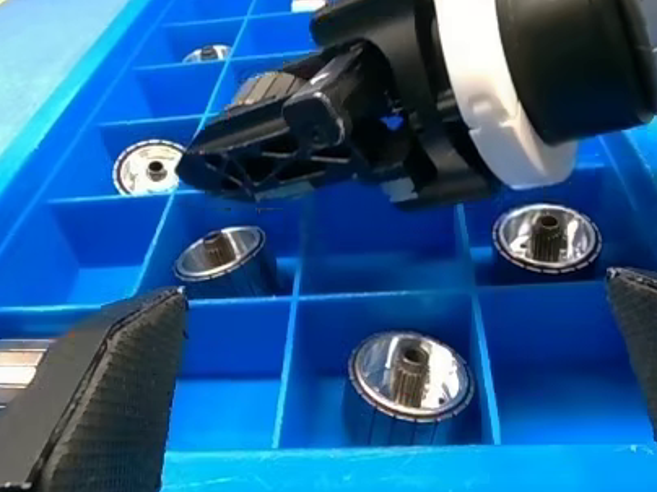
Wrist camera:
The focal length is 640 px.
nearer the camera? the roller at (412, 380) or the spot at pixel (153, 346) I'd say the spot at pixel (153, 346).
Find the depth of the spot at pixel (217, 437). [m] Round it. 0.19 m, roughly.
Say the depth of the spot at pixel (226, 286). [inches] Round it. The spot at pixel (226, 286) sits about 8 in away.
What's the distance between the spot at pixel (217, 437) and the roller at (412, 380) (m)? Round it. Roughly 0.06 m in a straight line.
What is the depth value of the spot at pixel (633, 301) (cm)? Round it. About 10 cm.
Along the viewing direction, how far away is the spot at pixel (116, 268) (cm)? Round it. I'd estimate 25 cm.
